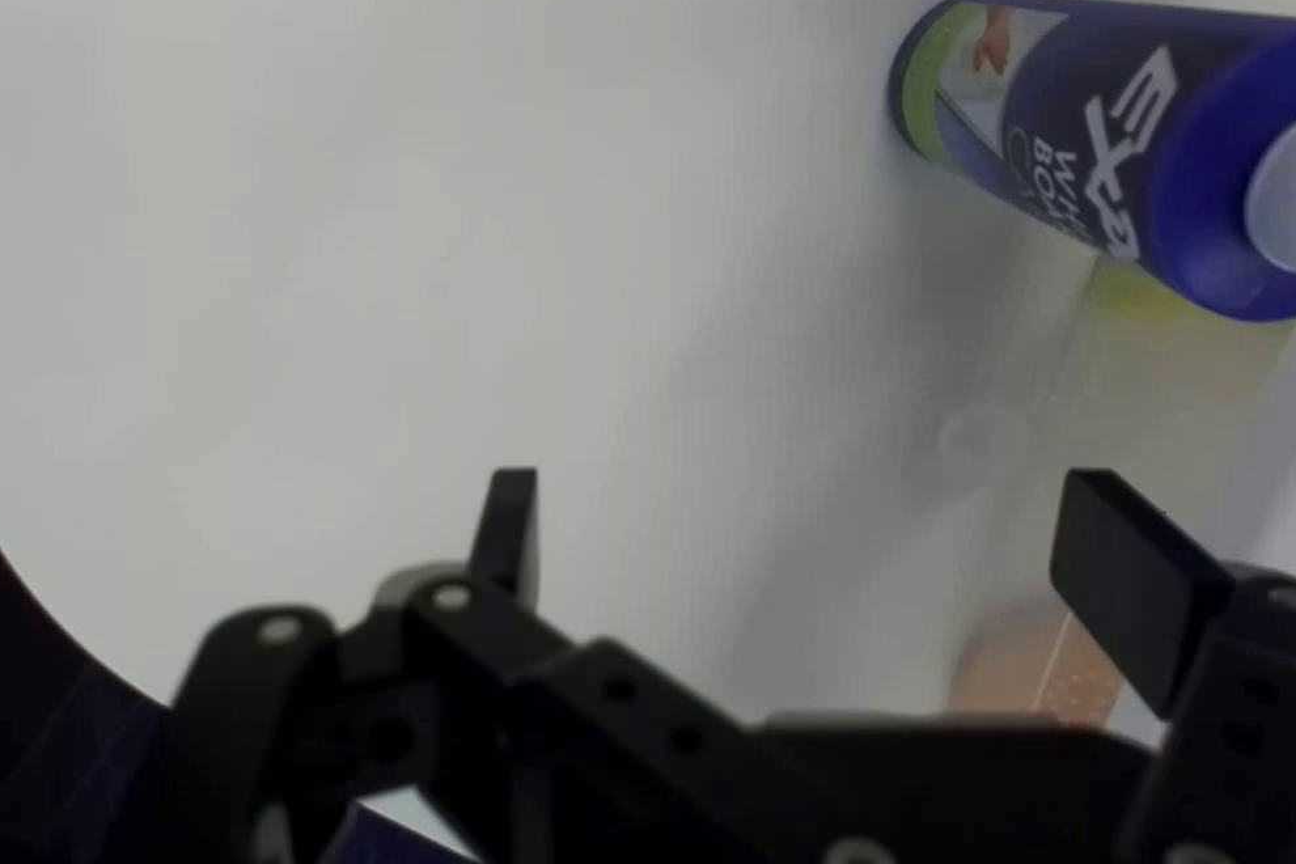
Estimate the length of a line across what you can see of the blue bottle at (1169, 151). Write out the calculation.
Physical span ~ 5.2 cm
Edge pixels: (1159, 278), (1181, 10)
Apparent span = sqrt((1181 - 1159)**2 + (278 - 10)**2) = 269 px
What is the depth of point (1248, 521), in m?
0.213
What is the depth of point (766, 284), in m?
0.309
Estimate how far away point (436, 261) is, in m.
0.295
